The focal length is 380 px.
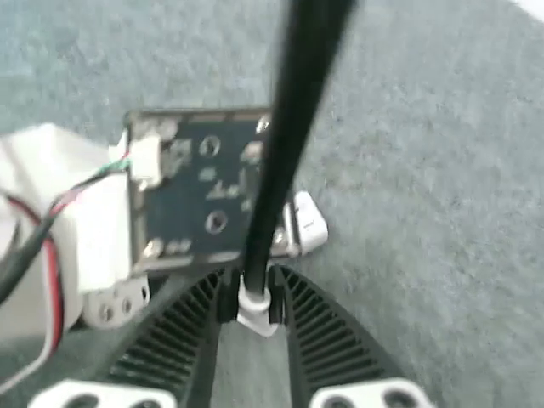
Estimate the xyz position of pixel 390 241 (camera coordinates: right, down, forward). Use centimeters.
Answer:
(7.2, 2.5, 25.2)

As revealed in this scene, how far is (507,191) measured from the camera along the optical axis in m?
0.276

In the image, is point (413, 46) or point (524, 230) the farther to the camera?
point (413, 46)

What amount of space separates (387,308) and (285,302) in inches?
5.74

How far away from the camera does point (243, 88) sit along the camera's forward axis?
0.939ft

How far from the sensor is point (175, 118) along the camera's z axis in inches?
4.71

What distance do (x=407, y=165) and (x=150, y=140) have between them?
8.08 inches

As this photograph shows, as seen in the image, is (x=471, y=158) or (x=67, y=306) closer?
(x=67, y=306)

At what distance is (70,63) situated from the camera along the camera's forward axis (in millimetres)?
279

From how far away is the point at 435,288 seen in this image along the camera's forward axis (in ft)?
0.800

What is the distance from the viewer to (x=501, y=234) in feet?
0.862

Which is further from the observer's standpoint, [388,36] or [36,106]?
[388,36]

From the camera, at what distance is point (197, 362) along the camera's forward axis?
0.277 ft

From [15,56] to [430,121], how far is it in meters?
0.309

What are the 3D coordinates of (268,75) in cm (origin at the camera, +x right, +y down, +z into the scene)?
(-1.0, -9.9, 29.3)

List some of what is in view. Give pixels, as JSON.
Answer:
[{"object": "black cord", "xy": [293, 127]}]

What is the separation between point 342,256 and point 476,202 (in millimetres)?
106

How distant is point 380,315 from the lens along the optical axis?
0.234 meters
